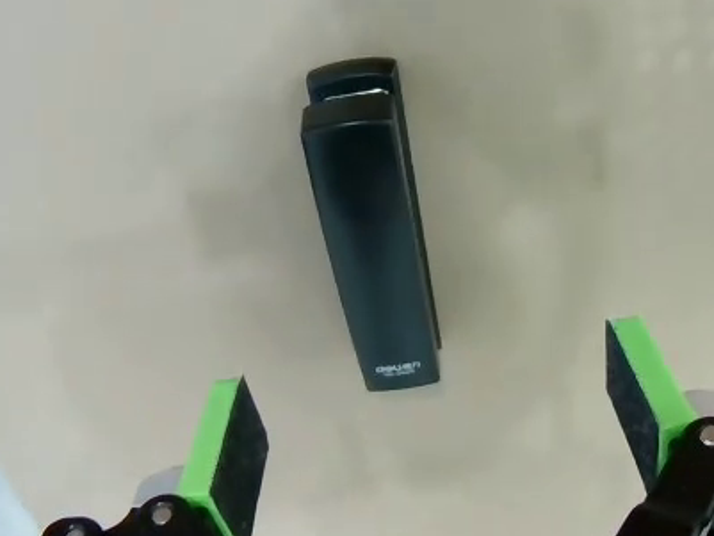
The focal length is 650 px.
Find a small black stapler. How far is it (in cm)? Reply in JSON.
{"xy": [373, 228], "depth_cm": 19.3}
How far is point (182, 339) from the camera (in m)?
0.26
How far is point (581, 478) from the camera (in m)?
0.29
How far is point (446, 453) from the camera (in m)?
0.28
